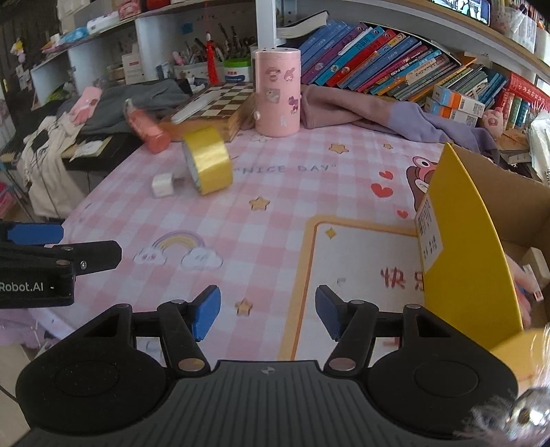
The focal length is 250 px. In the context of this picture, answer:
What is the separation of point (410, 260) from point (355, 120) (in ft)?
1.164

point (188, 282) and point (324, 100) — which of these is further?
point (324, 100)

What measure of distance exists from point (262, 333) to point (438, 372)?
0.177m

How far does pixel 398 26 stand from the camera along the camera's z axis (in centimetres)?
48.3

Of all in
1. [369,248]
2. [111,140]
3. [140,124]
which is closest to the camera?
[369,248]

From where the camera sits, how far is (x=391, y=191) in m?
0.341

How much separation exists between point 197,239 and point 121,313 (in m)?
0.214

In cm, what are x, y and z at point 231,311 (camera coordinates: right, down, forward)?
(-3.1, 7.5, 22.3)

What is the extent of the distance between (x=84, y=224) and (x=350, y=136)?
48.8 centimetres

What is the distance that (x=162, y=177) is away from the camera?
328 millimetres

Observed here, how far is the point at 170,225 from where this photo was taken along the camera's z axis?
0.989 ft

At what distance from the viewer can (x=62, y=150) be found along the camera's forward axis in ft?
1.549

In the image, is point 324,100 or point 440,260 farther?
point 324,100

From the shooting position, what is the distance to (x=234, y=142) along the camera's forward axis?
17.33 inches

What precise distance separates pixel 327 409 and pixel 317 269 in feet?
0.703

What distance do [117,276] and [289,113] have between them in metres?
0.373

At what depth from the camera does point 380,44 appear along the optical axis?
0.460 m

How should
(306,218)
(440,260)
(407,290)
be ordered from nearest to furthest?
(440,260) → (407,290) → (306,218)

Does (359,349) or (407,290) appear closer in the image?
(359,349)

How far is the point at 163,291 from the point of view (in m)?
0.237

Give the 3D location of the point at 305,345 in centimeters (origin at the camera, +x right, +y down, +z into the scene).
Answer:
(3.4, 9.8, 19.9)

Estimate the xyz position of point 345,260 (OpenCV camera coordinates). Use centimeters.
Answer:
(8.4, 3.3, 25.9)

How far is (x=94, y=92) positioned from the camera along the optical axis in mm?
547
